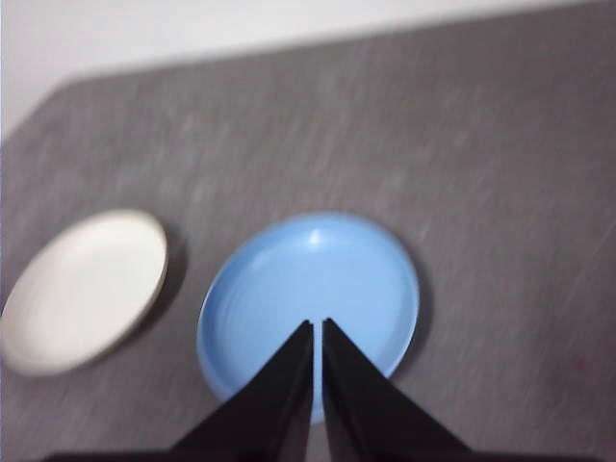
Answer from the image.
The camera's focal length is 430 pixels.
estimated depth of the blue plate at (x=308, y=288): 41.4 centimeters
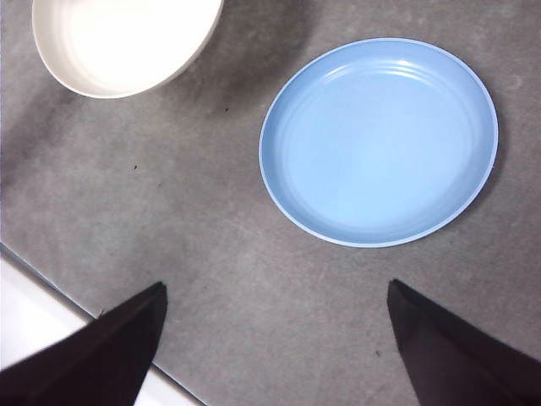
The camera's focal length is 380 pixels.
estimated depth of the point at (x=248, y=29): 44.6 centimeters
